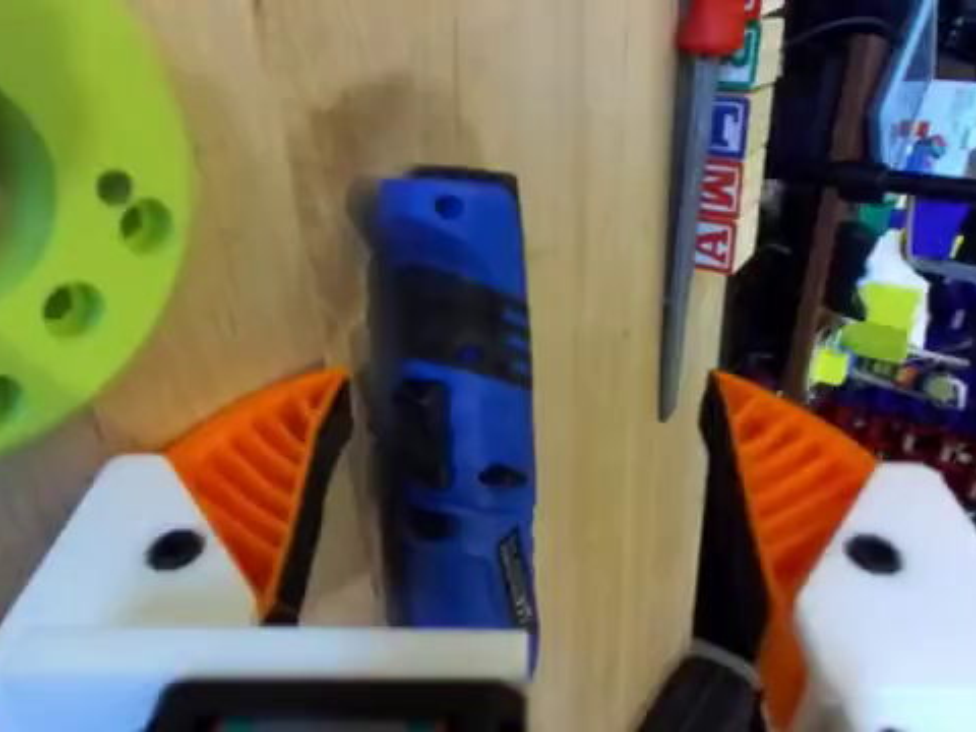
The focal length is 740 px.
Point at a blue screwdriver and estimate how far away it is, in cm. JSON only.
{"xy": [450, 409], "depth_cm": 20.7}
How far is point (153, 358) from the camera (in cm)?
16.3
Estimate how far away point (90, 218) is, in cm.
12.5
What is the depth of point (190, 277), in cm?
16.5
